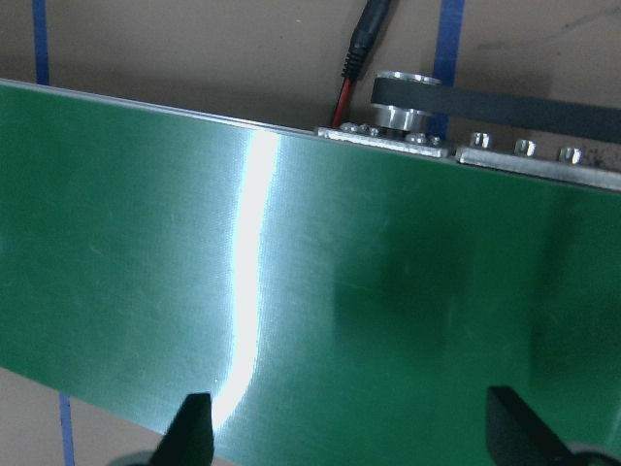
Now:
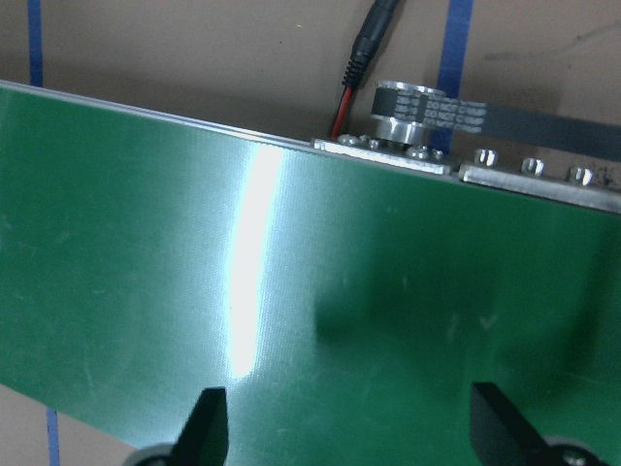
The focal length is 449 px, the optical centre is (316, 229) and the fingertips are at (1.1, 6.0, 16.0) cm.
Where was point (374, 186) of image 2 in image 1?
[375, 170]
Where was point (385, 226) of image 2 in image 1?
[386, 207]
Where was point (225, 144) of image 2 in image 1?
[225, 133]
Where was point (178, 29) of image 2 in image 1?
[181, 27]
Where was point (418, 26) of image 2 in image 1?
[414, 19]
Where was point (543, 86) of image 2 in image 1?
[535, 73]
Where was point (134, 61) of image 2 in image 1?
[137, 59]
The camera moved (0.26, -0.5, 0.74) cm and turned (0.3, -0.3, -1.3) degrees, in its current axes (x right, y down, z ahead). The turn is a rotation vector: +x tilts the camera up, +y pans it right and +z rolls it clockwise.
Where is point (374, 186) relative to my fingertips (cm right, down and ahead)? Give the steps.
Same point in image 1: (375, 170)
Lens distortion: small, but the shift is too small to rely on once the turn is undone
Depth by eye: about 14.9 cm
Right of the camera = (x - centre x) * depth / focal length = (374 - 316) * 14.9 / 449 = 1.9 cm
Down from the camera = (y - centre y) * depth / focal length = (186 - 229) * 14.9 / 449 = -1.4 cm
From the fingertips = (right, down, depth) - fingertips = (1.9, -1.4, 14.9) - (1.1, 6.0, 16.0) = (0.8, -7.4, -1.1) cm
If I closed now, would that point be between the fingertips? no
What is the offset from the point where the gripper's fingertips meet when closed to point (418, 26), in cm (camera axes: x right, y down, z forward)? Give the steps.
Same point in image 1: (414, 19)
Lens distortion: small
Corrected for the turn = (414, 19) rotated by (-0.3, 0.3, 1.3) degrees = (421, 24)
Parallax in x = 421 - 418 = 3 px, too small to triangulate
Depth by eye: about 20.0 cm
Right of the camera = (x - centre x) * depth / focal length = (418 - 316) * 20.0 / 449 = 4.5 cm
Down from the camera = (y - centre y) * depth / focal length = (26 - 229) * 20.0 / 449 = -9.0 cm
From the fingertips = (right, down, depth) - fingertips = (4.5, -9.0, 20.0) - (1.1, 6.0, 16.0) = (3.4, -15.0, 4.0) cm
If I closed now, would that point be between the fingertips? no
